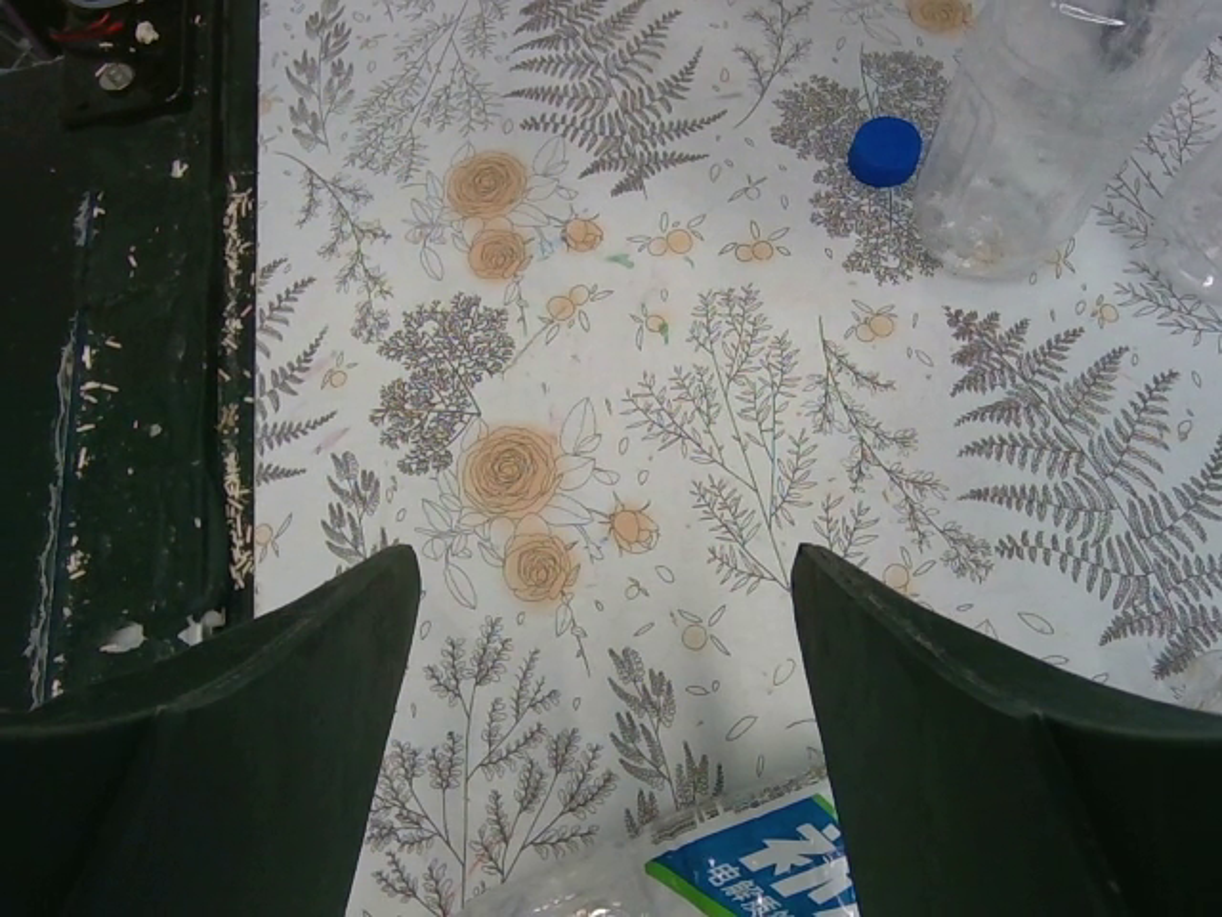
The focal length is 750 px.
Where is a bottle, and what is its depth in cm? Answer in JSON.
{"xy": [1186, 234], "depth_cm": 30.2}
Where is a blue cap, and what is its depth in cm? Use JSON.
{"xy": [884, 153], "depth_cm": 32.6}
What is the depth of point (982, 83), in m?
0.267
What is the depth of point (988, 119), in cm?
27.4
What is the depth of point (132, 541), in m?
0.313
